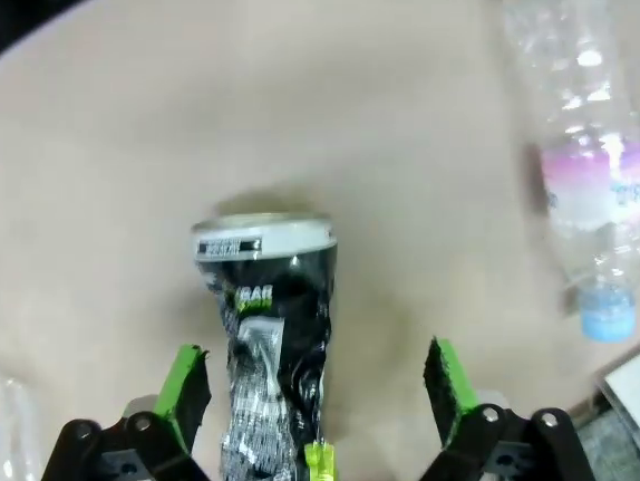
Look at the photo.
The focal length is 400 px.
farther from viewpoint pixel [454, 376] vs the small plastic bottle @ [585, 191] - the small plastic bottle @ [585, 191]
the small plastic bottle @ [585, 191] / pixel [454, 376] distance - 3.7 inches
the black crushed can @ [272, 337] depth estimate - 5.4 inches
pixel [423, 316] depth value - 7.6 inches
